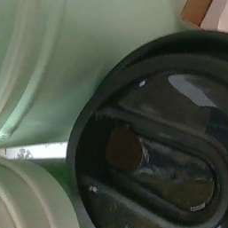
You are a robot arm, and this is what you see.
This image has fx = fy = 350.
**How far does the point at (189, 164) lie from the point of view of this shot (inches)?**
3.7 in

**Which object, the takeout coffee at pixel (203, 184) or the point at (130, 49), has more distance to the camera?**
the point at (130, 49)

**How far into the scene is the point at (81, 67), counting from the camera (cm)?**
11.6 cm

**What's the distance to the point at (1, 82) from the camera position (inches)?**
3.8 in

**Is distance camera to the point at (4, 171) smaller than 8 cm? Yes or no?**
no

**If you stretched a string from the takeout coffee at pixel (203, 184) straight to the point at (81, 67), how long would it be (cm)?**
5.4 cm

